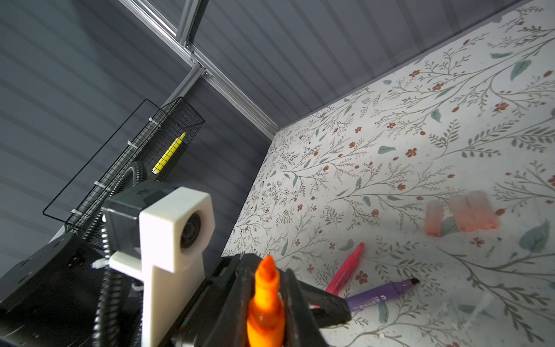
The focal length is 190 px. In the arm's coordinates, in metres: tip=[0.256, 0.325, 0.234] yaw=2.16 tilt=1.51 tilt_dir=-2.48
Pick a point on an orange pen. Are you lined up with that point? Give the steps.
Orange pen: at (266, 302)
Where the gripper would land if lowered straight down: (345, 325)
Offset right in the image ≈ 0.014 m (measured parallel to the ground, though from here the point appears left of the landing spot)
Offset up in the image ≈ -0.019 m (measured parallel to the ground, though from here the point appears above the landing spot)
Image right, in the arm's axes = (cos(yaw), sin(yaw)) = (cos(2.16), sin(2.16)) = (-0.556, 0.831)
Image up, in the arm's axes = (-sin(yaw), cos(yaw)) = (-0.831, -0.556)
Move = offset right × image right + offset up × image up = 0.014 × (-0.556, 0.831) + (-0.019) × (-0.831, -0.556) = (0.008, 0.022) m
Target = tip + move = (0.256, 0.325) + (0.008, 0.022) = (0.264, 0.347) m
Distance to move = √(0.008² + 0.022²) = 0.023 m
Lined up (within 0.02 m)? 0.023 ≥ 0.02, so no
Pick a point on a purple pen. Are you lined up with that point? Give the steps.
Purple pen: at (382, 292)
Where the gripper would land if lowered straight down: (345, 325)
Offset right in the image ≈ -0.012 m (measured parallel to the ground, though from here the point appears right of the landing spot)
Offset up in the image ≈ 0.070 m
Image right, in the arm's axes = (cos(yaw), sin(yaw)) = (cos(2.16), sin(2.16)) = (-0.556, 0.831)
Image up, in the arm's axes = (-sin(yaw), cos(yaw)) = (-0.831, -0.556)
Move = offset right × image right + offset up × image up = -0.012 × (-0.556, 0.831) + 0.070 × (-0.831, -0.556) = (-0.051, -0.049) m
Target = tip + move = (0.256, 0.325) + (-0.051, -0.049) = (0.205, 0.276) m
Distance to move = √((-0.051)² + (-0.049)²) = 0.071 m
Lined up (within 0.02 m)? 0.071 ≥ 0.02, so no
